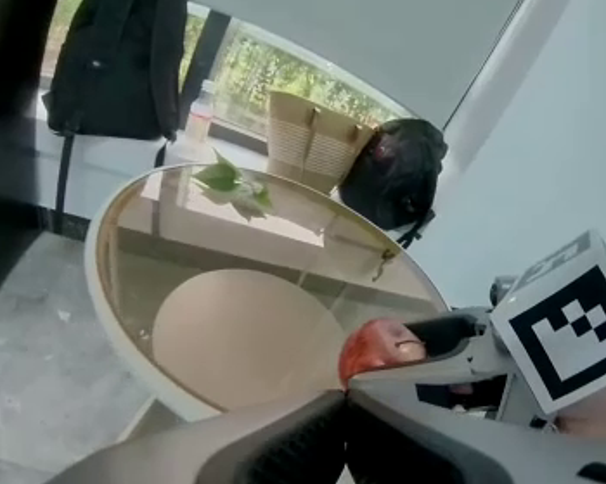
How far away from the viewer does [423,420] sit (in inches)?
2.60

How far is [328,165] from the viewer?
86.8 cm

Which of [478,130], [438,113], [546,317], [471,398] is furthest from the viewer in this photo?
[438,113]

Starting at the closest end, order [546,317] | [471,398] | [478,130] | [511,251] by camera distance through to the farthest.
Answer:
[546,317] → [471,398] → [478,130] → [511,251]

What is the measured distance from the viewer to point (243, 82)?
3.015ft

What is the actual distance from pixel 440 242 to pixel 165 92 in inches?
45.11

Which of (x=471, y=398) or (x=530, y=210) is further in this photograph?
(x=530, y=210)

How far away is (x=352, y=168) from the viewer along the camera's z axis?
89.6 cm

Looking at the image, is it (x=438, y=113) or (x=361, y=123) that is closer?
(x=361, y=123)

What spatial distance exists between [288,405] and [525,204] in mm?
1408

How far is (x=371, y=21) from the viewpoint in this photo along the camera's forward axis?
760mm

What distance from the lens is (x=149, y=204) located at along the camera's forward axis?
39.5 centimetres

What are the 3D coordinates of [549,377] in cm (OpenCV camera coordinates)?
(11.8, 6.5, 8.3)

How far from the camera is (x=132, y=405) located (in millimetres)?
505

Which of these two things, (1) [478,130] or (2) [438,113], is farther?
(2) [438,113]

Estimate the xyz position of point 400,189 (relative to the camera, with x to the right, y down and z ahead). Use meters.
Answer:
(0.305, -0.172, 0.788)

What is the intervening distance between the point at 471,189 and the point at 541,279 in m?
1.02

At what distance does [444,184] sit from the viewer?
0.96 metres

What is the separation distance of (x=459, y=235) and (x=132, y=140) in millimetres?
1264

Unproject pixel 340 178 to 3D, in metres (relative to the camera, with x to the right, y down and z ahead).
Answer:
(0.129, -0.228, 0.924)

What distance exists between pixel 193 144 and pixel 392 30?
0.79 m

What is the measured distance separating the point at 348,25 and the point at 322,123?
389mm

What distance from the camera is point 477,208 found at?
3.184 feet
